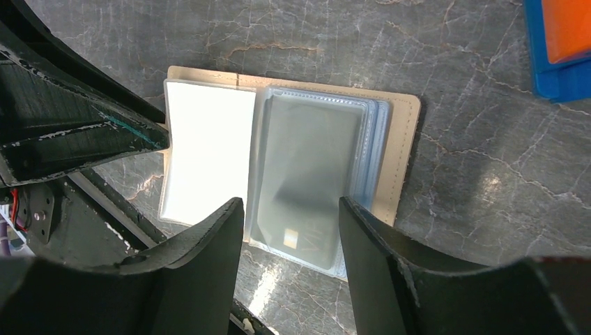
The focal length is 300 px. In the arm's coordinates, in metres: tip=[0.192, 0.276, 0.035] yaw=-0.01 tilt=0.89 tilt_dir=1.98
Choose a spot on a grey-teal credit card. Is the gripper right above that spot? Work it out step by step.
Grey-teal credit card: at (310, 160)
Spot straight below the gripper: (304, 198)
Error right in the image ~ 0.005 m
Error up in the image ~ 0.021 m
Image right, in the arm's axes = (cos(yaw), sin(yaw)) = (cos(-0.01), sin(-0.01)) = (1.000, -0.010)
Image up, in the arm's axes = (-sin(yaw), cos(yaw)) = (0.010, 1.000)
Move = error right * image right + error up * image up = 0.005 * (1.000, -0.010) + 0.021 * (0.010, 1.000) = (0.005, 0.021) m
Goal = tip + move = (0.192, 0.276) + (0.005, 0.021) = (0.197, 0.297) m
Distance to move = sqrt(0.005**2 + 0.021**2) = 0.022 m
Lined up (within 0.02 m)? 0.022 >= 0.02, so no
